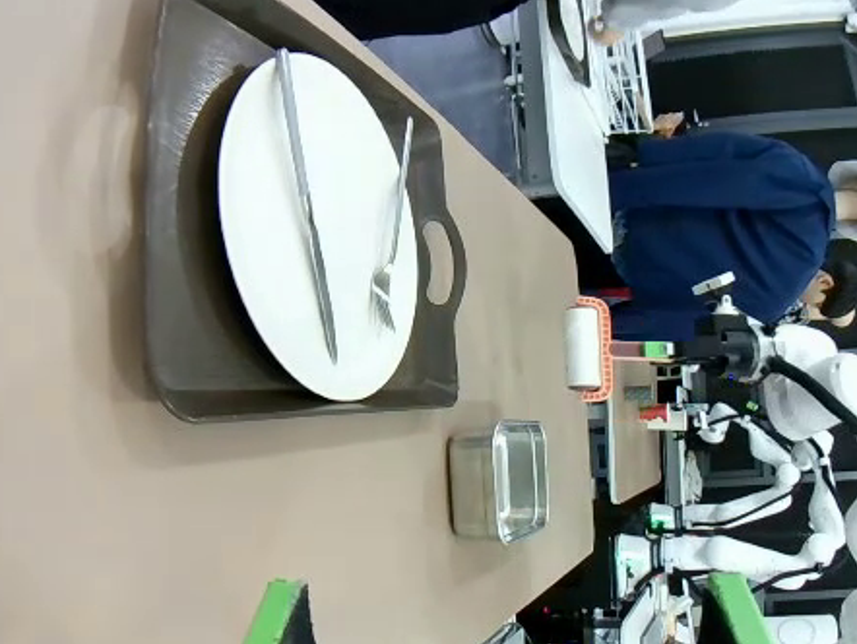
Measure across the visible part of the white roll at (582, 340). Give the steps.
Actual size ≈ 10.3 cm
Endpoints: (581, 307), (585, 388)
Size in the image = √((585 - 581)² + (388 - 307)²) = 81 px
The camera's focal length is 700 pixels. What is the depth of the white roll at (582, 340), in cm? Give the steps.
Depth = focal length × actual size / size in the image = 700 × 10.3 / 81 = 89.0 cm
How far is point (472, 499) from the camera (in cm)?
69.0
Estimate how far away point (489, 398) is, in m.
0.84
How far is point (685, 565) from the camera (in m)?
2.17
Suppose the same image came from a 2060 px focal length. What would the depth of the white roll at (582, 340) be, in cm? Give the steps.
Depth = focal length × actual size / size in the image = 2060 × 10.3 / 81 = 262.0 cm
